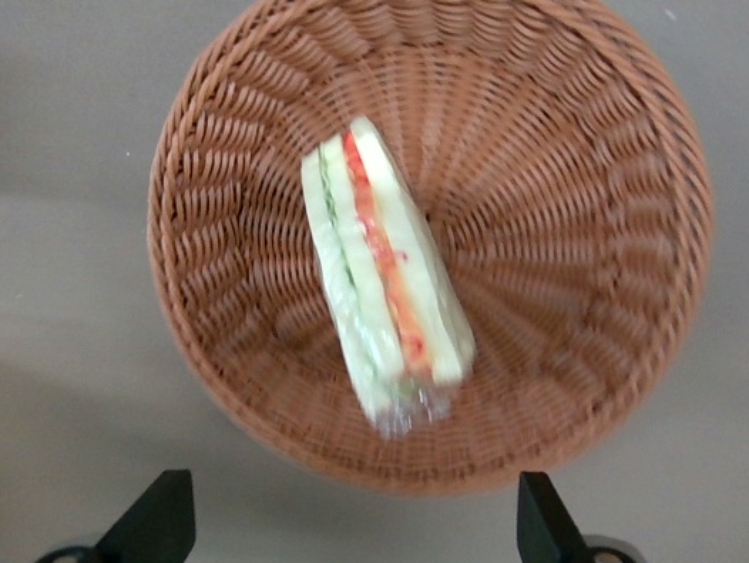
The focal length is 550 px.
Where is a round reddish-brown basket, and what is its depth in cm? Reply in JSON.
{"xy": [537, 130], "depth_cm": 30.7}
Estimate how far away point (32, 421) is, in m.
0.401
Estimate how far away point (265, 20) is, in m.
0.255
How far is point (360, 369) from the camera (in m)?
0.237
